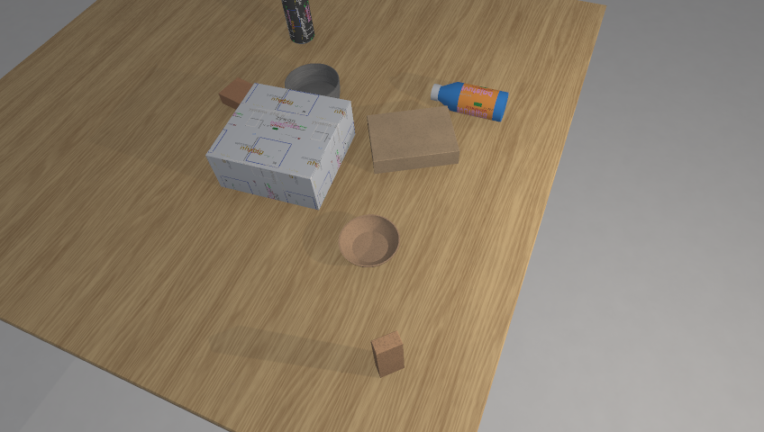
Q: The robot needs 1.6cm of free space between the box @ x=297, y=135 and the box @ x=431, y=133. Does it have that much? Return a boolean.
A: True
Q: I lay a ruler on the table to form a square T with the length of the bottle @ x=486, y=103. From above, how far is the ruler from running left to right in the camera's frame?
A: 64°.
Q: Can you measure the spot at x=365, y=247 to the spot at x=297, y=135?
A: 21.2cm.
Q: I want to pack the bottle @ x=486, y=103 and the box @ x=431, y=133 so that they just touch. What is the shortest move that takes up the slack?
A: 0.7cm.
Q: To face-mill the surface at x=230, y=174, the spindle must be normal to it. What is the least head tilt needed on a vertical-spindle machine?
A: 90°.
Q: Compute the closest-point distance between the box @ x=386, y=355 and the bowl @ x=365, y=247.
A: 12.8cm.
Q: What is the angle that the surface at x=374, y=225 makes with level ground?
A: 43°.
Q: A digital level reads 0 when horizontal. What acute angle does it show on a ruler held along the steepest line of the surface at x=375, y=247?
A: 0°.
